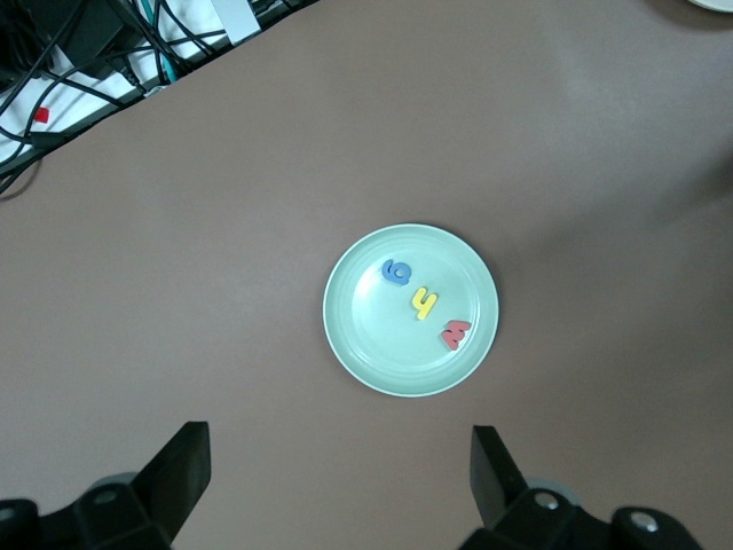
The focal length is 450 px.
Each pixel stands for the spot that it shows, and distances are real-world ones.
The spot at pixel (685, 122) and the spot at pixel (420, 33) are 0.311m apart.
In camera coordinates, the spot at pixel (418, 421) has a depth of 0.542m.
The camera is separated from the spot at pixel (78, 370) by 0.572m.
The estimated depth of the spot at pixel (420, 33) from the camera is 0.503m.
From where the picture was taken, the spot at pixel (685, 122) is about 0.488m away.
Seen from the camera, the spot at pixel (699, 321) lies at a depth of 0.505m.
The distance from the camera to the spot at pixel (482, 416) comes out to 0.535m.
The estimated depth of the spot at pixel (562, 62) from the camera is 0.493m.
